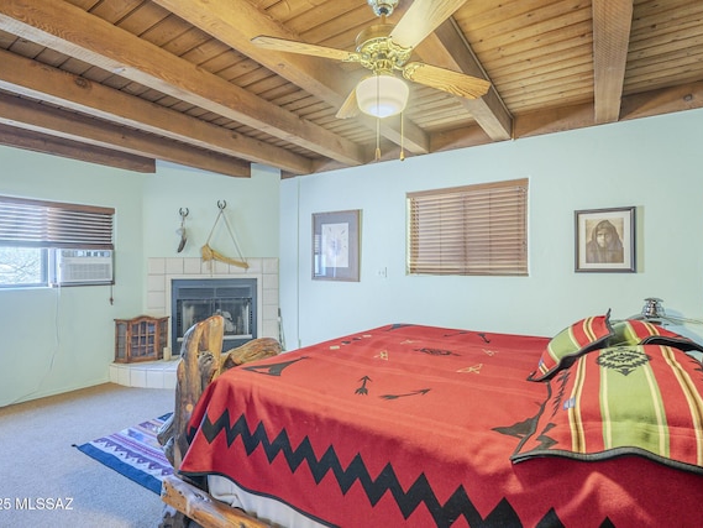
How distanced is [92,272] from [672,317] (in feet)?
16.7

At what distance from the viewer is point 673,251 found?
103 inches

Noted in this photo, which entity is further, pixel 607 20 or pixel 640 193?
pixel 640 193

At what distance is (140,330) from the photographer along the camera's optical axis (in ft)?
13.9

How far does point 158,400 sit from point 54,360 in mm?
1150

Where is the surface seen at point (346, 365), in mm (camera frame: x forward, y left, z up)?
(1838, 22, -486)

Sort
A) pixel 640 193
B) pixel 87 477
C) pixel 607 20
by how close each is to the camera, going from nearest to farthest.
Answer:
1. pixel 607 20
2. pixel 87 477
3. pixel 640 193

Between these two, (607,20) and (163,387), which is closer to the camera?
(607,20)

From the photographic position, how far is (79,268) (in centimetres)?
393

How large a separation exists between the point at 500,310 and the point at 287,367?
2193mm

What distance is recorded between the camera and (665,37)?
2036 mm

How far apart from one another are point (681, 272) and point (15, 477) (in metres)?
4.42

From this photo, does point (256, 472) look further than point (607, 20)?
No

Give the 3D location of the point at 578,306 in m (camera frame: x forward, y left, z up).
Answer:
(2.94, -1.77, -0.33)

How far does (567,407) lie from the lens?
1.03 metres

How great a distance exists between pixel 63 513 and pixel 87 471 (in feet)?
1.31

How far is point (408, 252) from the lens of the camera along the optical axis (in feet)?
12.4

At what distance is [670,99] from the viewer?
261cm

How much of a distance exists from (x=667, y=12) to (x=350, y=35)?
156cm

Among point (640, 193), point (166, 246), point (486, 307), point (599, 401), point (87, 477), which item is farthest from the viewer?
point (166, 246)

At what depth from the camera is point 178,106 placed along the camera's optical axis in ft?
9.89

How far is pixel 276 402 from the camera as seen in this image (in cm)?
144

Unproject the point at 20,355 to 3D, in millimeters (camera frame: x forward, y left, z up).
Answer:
(3562, 3008, -832)
